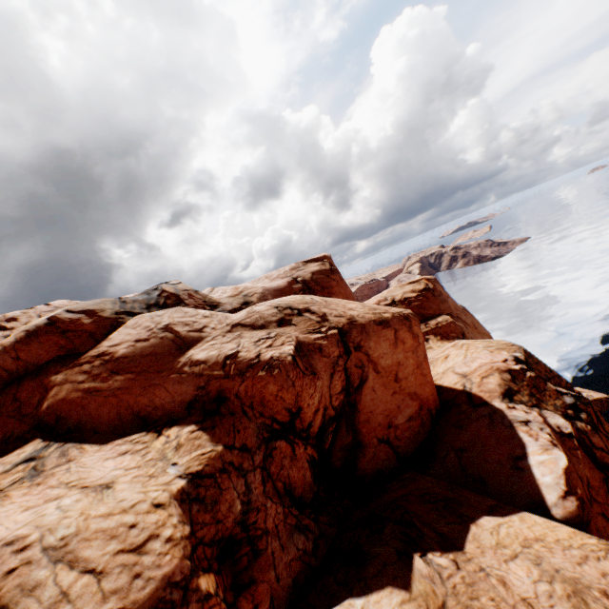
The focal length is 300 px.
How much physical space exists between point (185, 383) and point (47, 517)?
6933 millimetres

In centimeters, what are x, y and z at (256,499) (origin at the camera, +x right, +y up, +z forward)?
(-191, -773, 1210)

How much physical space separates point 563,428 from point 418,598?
14.0 m

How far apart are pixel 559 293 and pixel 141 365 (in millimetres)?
81497

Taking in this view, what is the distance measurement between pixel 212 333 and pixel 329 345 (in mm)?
7014

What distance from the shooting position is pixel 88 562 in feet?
24.8

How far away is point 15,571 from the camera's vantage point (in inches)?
273

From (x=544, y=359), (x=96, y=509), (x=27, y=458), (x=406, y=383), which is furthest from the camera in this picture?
(x=544, y=359)

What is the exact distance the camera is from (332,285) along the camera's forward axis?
2770 centimetres

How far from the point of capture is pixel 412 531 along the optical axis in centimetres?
1177

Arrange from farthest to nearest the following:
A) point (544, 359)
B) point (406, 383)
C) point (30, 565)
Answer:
point (544, 359), point (406, 383), point (30, 565)

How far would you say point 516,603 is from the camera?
957 centimetres

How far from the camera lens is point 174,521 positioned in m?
9.23

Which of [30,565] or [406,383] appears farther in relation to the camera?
[406,383]

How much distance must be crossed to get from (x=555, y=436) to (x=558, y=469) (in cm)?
283

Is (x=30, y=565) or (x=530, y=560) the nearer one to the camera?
(x=30, y=565)

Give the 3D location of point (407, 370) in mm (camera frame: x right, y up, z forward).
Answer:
(6988, -4476, 20609)

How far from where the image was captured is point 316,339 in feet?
56.6

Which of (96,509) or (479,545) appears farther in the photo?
(479,545)

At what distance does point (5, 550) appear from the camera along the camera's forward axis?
722 centimetres

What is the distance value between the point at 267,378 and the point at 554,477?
1452 cm

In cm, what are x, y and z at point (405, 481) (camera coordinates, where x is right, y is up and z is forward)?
(504, -879, 1516)

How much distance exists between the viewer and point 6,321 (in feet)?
76.4
